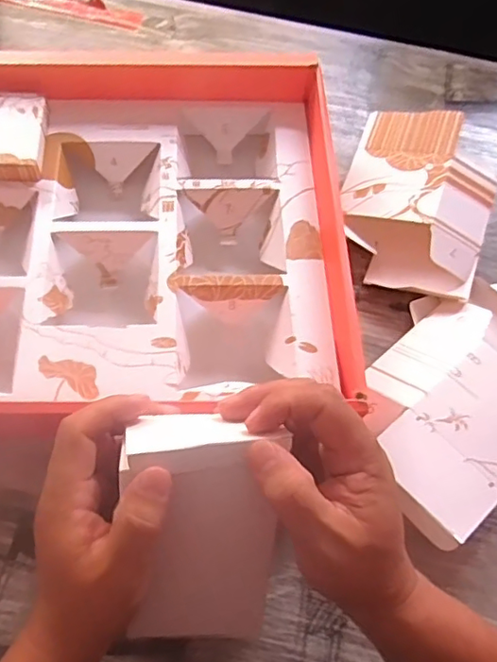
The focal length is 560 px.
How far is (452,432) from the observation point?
400 millimetres

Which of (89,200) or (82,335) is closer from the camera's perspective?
(82,335)

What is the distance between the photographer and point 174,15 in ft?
2.150

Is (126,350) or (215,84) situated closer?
(126,350)

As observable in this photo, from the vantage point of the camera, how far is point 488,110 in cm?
62.9

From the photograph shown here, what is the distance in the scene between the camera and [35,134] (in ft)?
1.600

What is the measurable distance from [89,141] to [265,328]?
0.230m

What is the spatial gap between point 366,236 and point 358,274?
0.035m

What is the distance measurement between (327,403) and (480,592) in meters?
0.218

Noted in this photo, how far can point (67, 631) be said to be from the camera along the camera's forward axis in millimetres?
267

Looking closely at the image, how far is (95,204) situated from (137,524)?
34.4 centimetres

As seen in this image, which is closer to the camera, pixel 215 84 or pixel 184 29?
pixel 215 84

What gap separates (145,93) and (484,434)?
1.356 ft

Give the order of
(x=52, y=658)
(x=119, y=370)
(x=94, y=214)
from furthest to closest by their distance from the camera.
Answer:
(x=94, y=214)
(x=119, y=370)
(x=52, y=658)

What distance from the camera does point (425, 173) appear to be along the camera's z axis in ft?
1.730

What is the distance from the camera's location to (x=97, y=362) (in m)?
0.398

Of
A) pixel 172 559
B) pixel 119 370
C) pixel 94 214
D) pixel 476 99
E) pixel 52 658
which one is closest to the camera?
pixel 52 658

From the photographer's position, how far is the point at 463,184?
52.3cm

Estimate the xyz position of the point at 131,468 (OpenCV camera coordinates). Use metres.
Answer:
(-0.058, 0.069, 0.269)

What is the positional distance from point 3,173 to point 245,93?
0.758ft

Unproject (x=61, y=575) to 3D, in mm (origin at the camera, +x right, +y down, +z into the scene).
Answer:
(-94, 123, 264)

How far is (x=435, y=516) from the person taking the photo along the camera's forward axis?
14.60 inches

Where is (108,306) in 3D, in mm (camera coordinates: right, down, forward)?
(-115, -19, 457)
